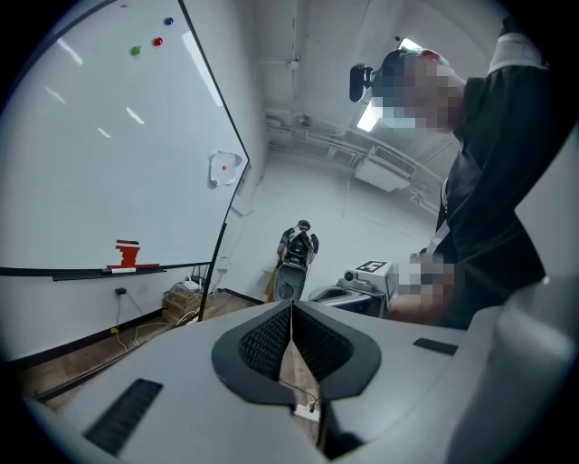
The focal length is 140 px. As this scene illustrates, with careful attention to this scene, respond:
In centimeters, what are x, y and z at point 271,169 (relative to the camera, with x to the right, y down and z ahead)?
(-36.1, -123.9, 251.6)

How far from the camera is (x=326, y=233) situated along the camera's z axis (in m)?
2.361

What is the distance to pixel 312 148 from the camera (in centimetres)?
238.1

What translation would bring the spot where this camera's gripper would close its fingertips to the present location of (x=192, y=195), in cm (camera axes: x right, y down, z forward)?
(-50.2, -24.0, 48.0)

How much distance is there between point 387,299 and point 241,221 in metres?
2.351

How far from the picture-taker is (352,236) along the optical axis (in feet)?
7.763

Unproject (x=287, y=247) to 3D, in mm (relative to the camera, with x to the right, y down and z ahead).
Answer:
(-37, 184, 1608)

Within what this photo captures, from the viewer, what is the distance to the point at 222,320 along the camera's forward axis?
66mm

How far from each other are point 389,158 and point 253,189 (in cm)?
238.8

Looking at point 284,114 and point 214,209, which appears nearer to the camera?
point 214,209

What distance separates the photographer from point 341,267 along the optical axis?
2.288 m

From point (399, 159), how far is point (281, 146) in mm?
2171

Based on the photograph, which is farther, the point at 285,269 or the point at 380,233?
the point at 380,233

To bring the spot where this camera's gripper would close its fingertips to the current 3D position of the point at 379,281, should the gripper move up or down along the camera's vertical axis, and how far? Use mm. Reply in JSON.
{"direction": "down", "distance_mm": 32}

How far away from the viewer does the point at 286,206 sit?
7.890ft

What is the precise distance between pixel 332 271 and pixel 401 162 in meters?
2.181

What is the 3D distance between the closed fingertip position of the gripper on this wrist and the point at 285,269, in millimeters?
1341

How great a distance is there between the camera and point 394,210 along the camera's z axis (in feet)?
7.989

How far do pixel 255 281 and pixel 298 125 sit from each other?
2.672 meters

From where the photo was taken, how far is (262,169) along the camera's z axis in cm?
250.8

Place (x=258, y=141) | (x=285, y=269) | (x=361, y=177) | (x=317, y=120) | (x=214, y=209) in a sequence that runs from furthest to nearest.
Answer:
(x=361, y=177) → (x=258, y=141) → (x=317, y=120) → (x=285, y=269) → (x=214, y=209)

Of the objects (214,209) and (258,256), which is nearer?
(214,209)

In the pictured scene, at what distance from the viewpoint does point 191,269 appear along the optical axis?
1.439m

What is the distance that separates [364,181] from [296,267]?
2292mm

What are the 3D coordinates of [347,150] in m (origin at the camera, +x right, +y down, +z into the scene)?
(1.034, -1.467, 2.141)

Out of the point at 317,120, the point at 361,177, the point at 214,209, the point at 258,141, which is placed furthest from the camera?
the point at 361,177

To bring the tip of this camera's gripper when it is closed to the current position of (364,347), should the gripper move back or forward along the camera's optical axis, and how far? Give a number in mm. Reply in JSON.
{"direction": "back", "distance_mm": 67}
